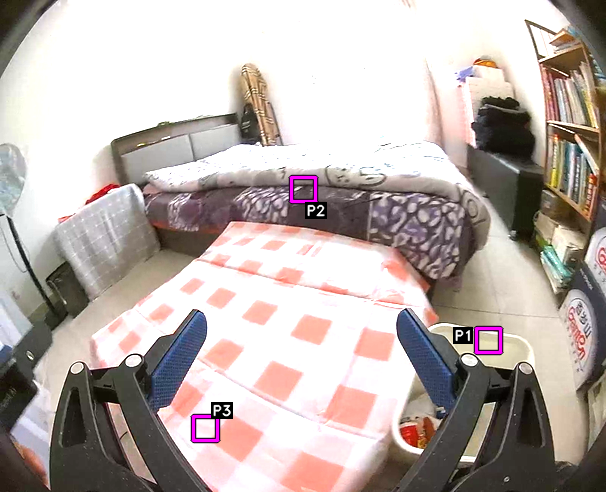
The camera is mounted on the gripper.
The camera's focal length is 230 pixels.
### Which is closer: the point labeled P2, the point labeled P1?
The point labeled P1, I think.

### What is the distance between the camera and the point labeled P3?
Looks like 23.2 centimetres.

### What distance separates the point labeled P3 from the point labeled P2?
Roughly 73.4 centimetres.

